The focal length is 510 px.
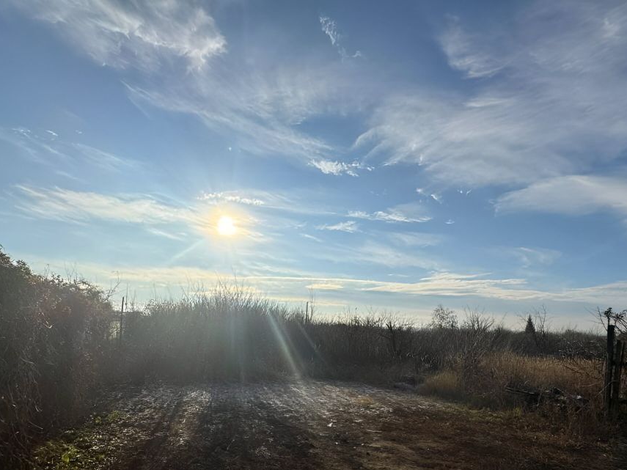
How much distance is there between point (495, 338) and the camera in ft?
71.1

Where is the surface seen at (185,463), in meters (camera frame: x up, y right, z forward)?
(-2.99, -1.66, 6.83)

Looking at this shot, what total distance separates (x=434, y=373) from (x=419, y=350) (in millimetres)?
5254

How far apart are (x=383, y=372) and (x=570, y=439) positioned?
34.8 feet

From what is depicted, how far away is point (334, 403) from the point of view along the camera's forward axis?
12264mm

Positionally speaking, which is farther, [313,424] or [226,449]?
[313,424]

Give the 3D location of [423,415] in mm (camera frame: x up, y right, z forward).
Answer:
(-4068, 2484, 11355)

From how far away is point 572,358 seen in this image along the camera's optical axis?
14064 millimetres

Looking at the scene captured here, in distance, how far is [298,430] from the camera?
9.04 m

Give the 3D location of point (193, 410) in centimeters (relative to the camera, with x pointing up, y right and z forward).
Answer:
(-349, -236, 1032)

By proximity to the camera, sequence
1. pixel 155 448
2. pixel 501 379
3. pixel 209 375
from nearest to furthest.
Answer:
pixel 155 448, pixel 501 379, pixel 209 375

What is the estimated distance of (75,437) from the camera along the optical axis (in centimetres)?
749

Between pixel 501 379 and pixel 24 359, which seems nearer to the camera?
pixel 24 359

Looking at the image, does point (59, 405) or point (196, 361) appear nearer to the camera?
point (59, 405)

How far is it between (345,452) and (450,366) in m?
9.86

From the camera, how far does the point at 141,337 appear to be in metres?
17.2

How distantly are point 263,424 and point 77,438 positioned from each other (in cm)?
316

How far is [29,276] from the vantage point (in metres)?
6.85

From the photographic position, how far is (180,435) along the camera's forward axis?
8207 millimetres

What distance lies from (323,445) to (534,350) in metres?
26.6

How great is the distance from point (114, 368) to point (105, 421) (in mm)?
6243

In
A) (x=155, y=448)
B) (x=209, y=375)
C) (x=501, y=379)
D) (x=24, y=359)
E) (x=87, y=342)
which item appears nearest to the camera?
(x=24, y=359)

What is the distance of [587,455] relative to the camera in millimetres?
8280
